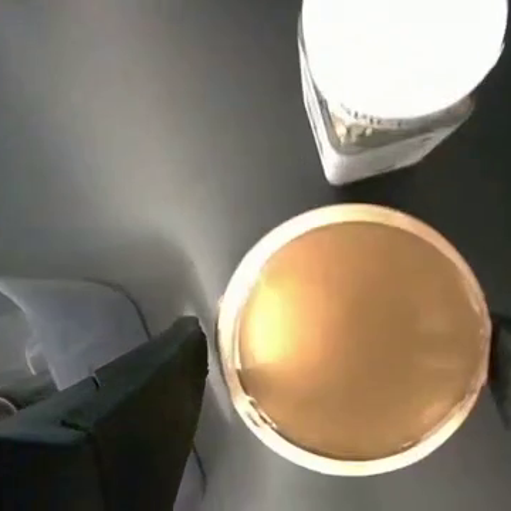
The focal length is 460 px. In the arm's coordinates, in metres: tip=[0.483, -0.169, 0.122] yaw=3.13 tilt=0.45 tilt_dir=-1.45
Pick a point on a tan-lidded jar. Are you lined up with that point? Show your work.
Tan-lidded jar: pixel (355, 334)
Spot straight below the gripper: (344, 340)
Gap right in the image ~ 0.002 m
Gap up in the image ~ 0.002 m
Image right, in the arm's axes = (cos(yaw), sin(yaw)) = (cos(3.13), sin(3.13)) = (-1.000, 0.012)
Image up, in the arm's axes = (-sin(yaw), cos(yaw)) = (-0.012, -1.000)
Move = gap right * image right + gap up * image up = 0.002 * (-1.000, 0.012) + 0.002 * (-0.012, -1.000) = (-0.002, -0.002) m
Goal = tip + move = (0.483, -0.169) + (-0.002, -0.002) = (0.481, -0.171) m
Length of the move = sqrt((-0.002)**2 + (-0.002)**2) = 0.003 m
Lined up (within 0.02 m)? 0.003 < 0.02, so yes
